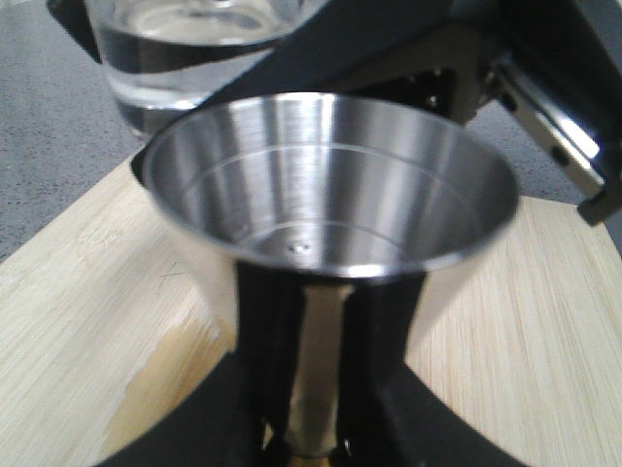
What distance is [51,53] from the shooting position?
1.570 ft

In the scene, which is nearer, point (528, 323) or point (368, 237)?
point (368, 237)

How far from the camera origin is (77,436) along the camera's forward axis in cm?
14.8

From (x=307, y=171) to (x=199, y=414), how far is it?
43 mm

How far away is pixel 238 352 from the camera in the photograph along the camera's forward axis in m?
0.070

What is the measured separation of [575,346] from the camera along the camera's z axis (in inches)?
7.66

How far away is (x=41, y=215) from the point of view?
265 mm

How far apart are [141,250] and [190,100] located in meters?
0.139

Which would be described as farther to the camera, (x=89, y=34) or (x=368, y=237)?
(x=89, y=34)

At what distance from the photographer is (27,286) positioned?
19.6 centimetres

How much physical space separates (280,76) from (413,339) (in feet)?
0.172

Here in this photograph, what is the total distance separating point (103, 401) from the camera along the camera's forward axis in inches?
6.23

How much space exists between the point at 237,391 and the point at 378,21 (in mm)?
64

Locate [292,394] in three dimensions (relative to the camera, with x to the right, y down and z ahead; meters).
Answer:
(-0.003, 0.026, 0.068)

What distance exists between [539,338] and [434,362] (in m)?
0.049

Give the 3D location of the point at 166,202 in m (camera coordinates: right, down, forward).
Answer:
(-0.019, -0.001, 0.063)

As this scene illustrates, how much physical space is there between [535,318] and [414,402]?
15.9 cm

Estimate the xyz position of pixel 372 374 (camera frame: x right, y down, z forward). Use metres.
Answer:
(0.008, 0.021, 0.062)

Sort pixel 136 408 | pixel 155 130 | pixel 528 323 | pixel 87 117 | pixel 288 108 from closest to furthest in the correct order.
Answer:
pixel 288 108 → pixel 155 130 → pixel 136 408 → pixel 528 323 → pixel 87 117

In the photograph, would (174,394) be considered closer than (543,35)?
No

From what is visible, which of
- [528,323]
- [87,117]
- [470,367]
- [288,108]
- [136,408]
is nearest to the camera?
[288,108]

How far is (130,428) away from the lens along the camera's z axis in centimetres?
15.1

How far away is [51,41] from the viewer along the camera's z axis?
1.669 feet
